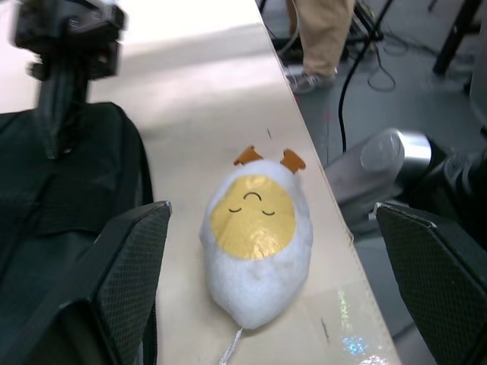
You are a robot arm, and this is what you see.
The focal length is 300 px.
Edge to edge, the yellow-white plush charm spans 6.8 centimetres.
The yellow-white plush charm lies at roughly 16.8 centimetres from the camera.
